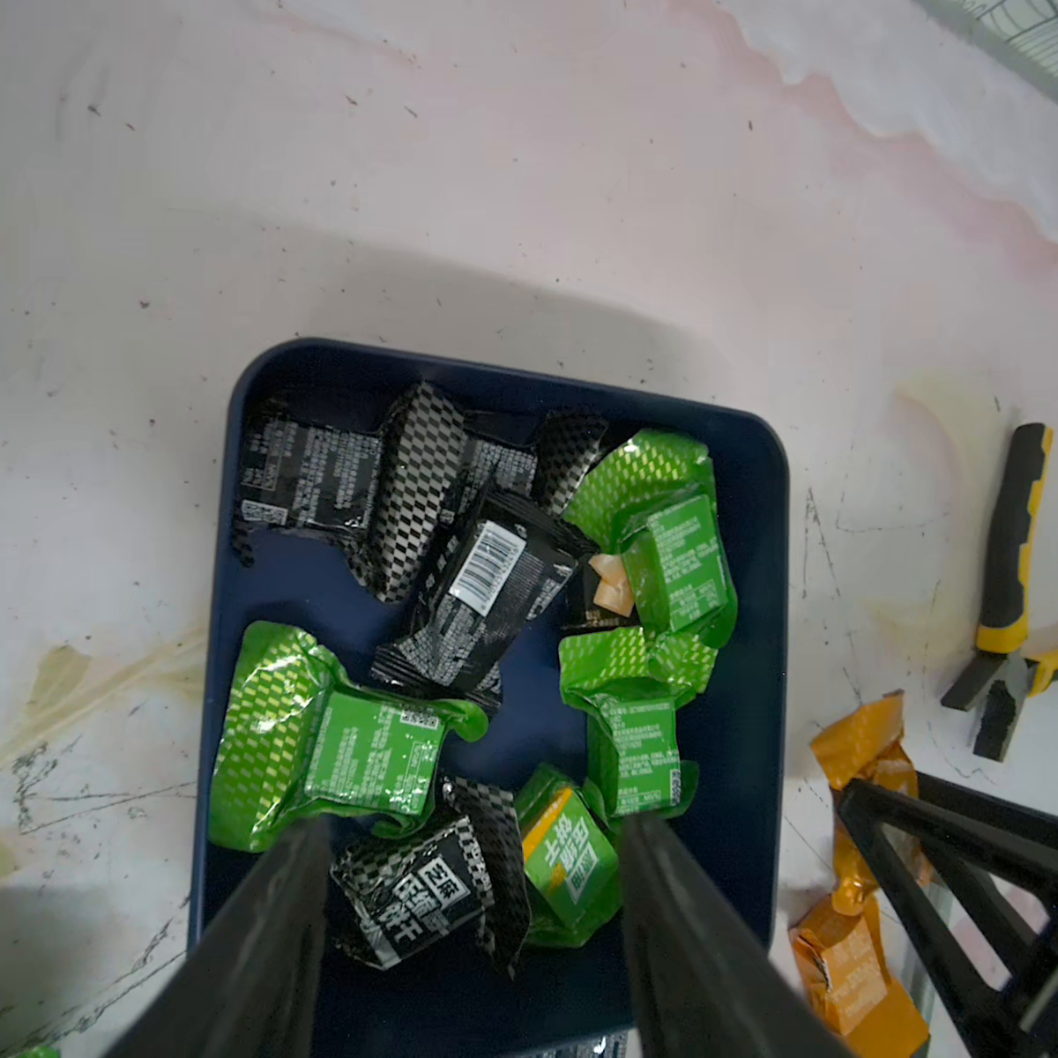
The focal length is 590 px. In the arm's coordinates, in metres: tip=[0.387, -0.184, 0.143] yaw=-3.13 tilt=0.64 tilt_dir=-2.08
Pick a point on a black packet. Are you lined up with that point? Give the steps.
Black packet: at (512, 556)
Going straight down, the gripper lands at: (361, 707)
Offset right in the image ≈ 0.045 m
Offset up in the image ≈ 0.045 m
Image right, in the arm's axes = (cos(yaw), sin(yaw)) = (cos(-3.13), sin(-3.13)) = (-1.000, -0.012)
Image up, in the arm's axes = (-sin(yaw), cos(yaw)) = (0.012, -1.000)
Move = offset right × image right + offset up × image up = 0.045 × (-1.000, -0.012) + 0.045 × (0.012, -1.000) = (-0.044, -0.046) m
Goal = tip + move = (0.387, -0.184) + (-0.044, -0.046) = (0.343, -0.230) m
Length of the move = √((-0.044)² + (-0.046)²) = 0.064 m
Lined up (within 0.02 m)? 0.064 ≥ 0.02, so no
